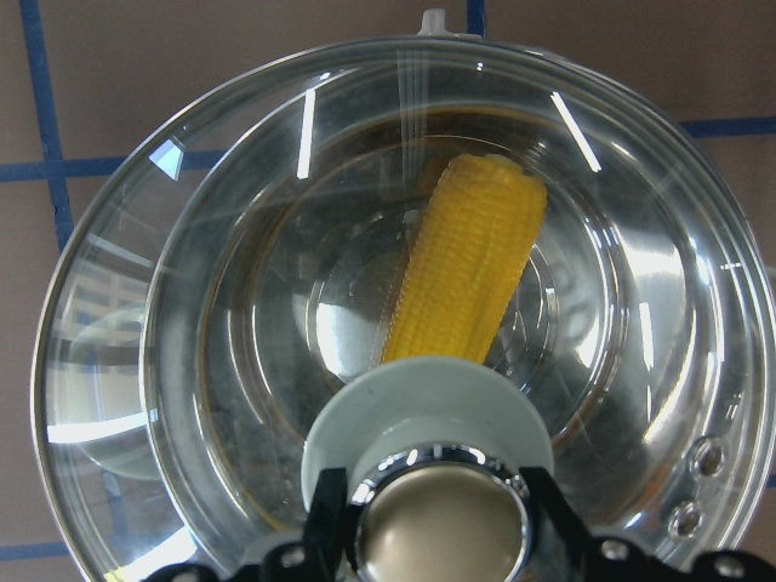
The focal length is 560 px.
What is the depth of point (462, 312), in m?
0.246
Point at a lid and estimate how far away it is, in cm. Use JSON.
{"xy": [222, 294], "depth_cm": 22.8}
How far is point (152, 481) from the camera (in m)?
0.200
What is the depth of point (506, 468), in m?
0.128
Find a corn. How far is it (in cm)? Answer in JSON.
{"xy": [483, 217], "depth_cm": 23.8}
